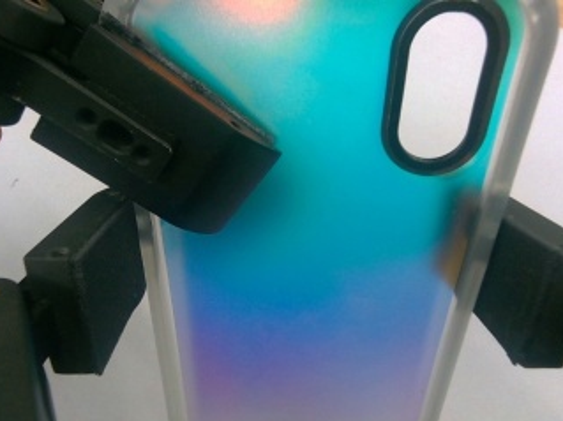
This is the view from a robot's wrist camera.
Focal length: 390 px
- What's the distance from my viewpoint to the case at <316, 219>? In centimetres, please. Reply in plain English.
- 7.8 cm.
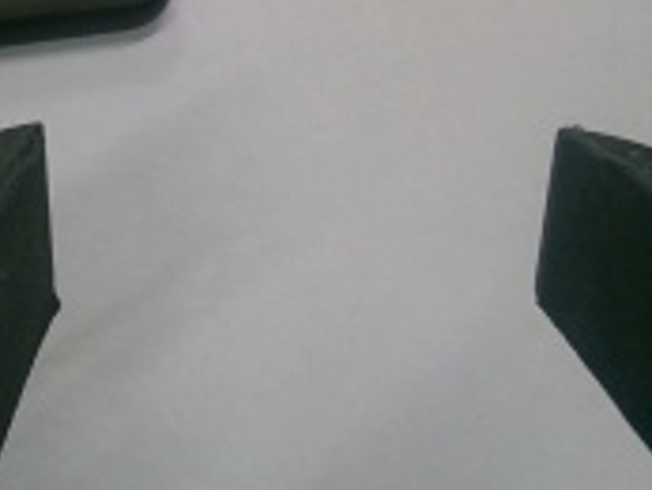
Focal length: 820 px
- What's the distance from my viewpoint to pixel <570, 322>? In centimetres, please. Reply in plain English.
- 11.0 cm.
